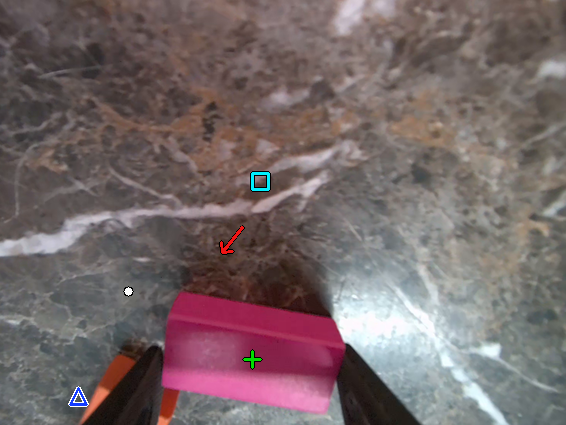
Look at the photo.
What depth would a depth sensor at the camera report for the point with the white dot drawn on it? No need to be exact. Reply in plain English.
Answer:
9 cm.
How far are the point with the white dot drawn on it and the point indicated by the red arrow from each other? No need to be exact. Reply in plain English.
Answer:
Straight line: 4 cm.
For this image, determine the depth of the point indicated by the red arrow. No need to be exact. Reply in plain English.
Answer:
Close to 9 cm.
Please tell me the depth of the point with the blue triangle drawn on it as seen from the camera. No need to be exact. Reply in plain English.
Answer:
Roughly 10 cm.
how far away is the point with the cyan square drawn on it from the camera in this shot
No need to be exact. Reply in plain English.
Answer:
It's 9 cm away.
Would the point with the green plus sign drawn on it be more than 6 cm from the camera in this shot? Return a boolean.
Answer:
true
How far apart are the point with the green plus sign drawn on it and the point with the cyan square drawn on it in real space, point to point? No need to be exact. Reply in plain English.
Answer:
Just about 6 cm.
